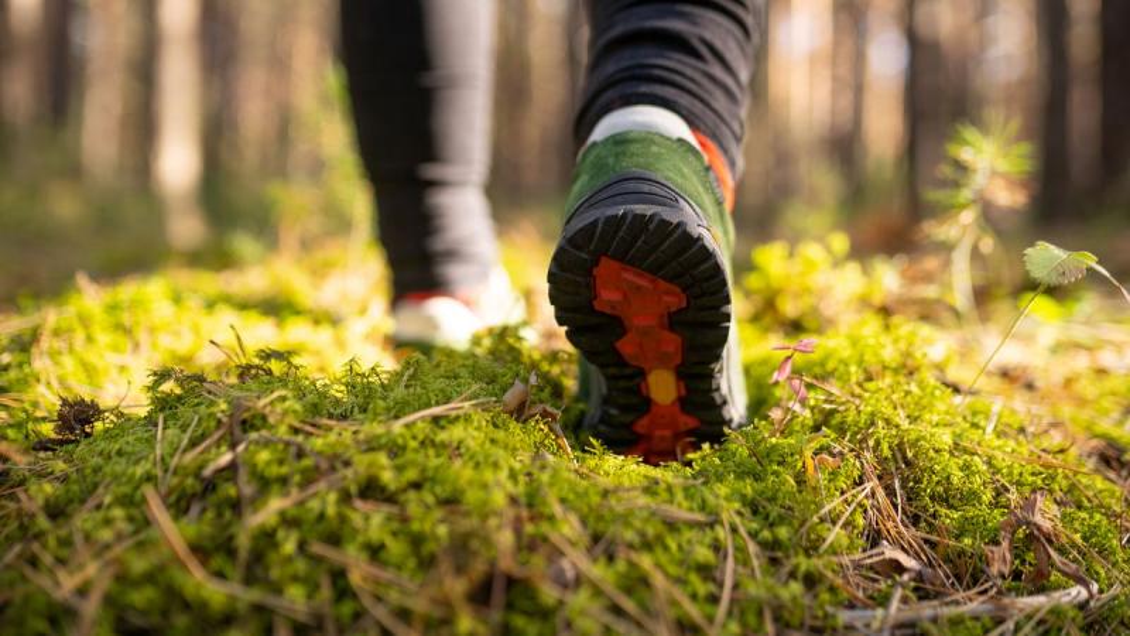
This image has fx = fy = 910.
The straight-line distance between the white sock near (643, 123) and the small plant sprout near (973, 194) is 0.27 m.
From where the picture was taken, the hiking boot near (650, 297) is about 0.38 m away.
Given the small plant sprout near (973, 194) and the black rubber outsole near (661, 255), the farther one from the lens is the small plant sprout.
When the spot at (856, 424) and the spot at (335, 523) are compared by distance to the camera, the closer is the spot at (335, 523).
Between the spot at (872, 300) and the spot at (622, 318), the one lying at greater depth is the spot at (872, 300).
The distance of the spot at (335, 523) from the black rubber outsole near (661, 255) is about 0.16 m.
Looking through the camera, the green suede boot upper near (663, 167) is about 0.41 m away.
